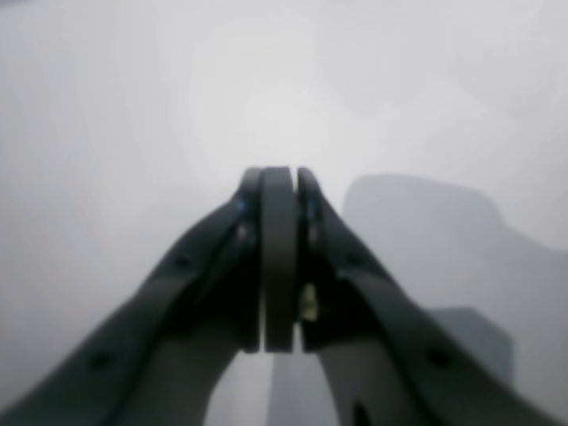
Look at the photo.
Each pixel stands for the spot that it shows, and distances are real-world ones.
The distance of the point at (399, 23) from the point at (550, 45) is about 3.8 cm.
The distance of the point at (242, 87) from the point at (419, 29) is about 5.8 cm.
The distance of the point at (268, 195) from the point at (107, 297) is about 11.8 cm.
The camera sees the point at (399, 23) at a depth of 12.0 cm.
